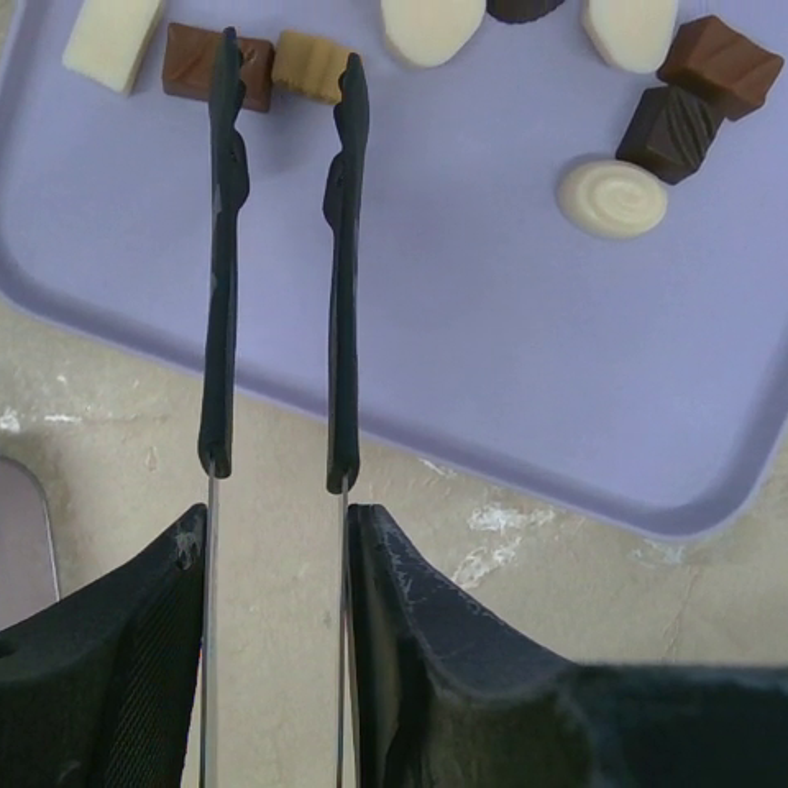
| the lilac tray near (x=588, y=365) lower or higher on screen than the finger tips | higher |
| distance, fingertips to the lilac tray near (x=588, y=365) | 165 mm |
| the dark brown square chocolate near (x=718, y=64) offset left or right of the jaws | 140 mm right |
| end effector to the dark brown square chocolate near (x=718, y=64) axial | 163 mm |
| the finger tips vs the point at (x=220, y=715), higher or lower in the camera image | higher |
